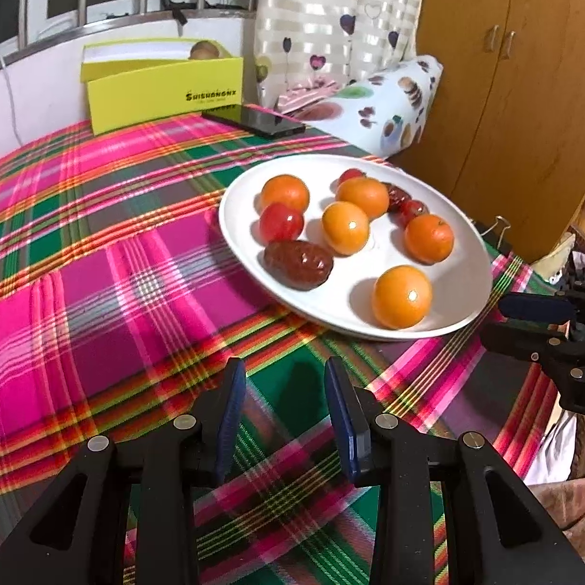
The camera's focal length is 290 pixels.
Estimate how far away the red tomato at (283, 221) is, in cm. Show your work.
True size: about 2.8 cm
Edge pixels: (259, 225), (303, 218)
Size in the image = sqrt((303 - 259)^2 + (225 - 218)^2) = 45 px
Depth = focal length * true size / size in the image = 290 * 2.8 / 45 = 18.0 cm
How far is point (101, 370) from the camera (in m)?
0.126
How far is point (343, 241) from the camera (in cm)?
17.4
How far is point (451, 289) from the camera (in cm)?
17.8
